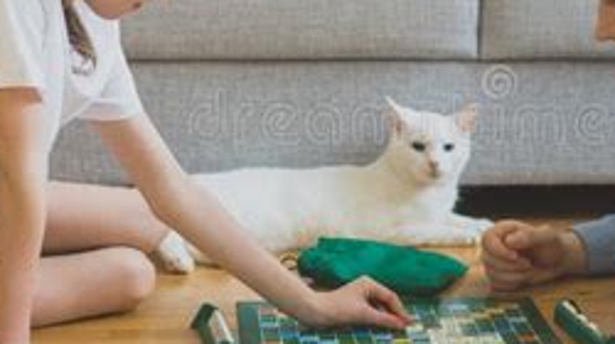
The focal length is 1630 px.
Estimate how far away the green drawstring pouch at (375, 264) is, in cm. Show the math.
Opposite edges: (297, 257), (464, 275)
Real size ≈ 25.7 cm
Apparent size = sqrt((464 - 297)^2 + (275 - 257)^2) = 168 px
Distance = focal length * real size / apparent size = 1630 * 25.7 / 168 = 249.4 cm
